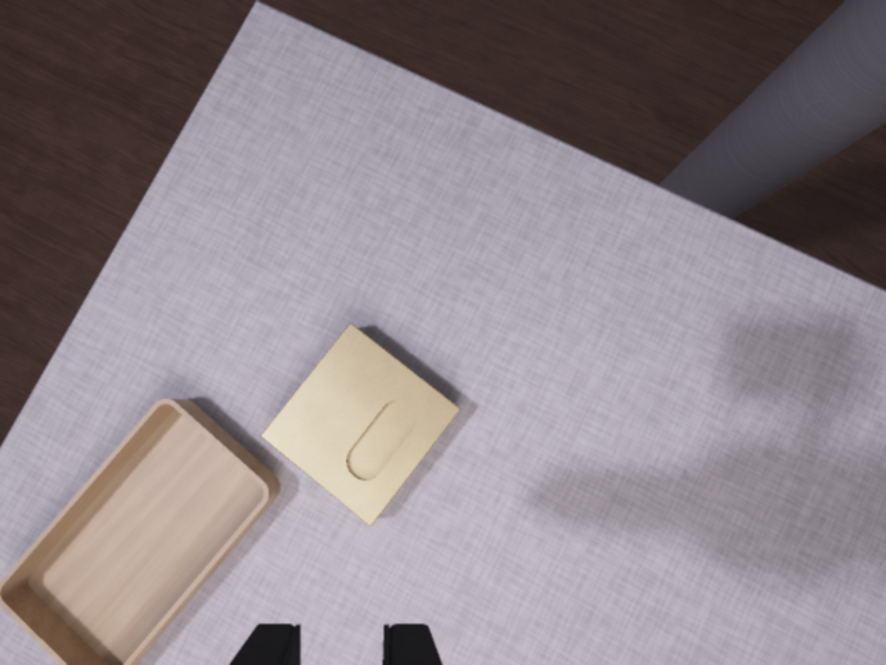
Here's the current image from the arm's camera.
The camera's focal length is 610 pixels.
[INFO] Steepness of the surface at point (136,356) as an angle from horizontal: 0°
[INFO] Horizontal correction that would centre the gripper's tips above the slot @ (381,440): 3.4 cm
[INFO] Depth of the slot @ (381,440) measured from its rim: 0.3 cm
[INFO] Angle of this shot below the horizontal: 83°
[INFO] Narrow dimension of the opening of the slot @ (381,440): 1.8 cm
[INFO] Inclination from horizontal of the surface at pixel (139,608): 0°
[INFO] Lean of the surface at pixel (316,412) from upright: 90°
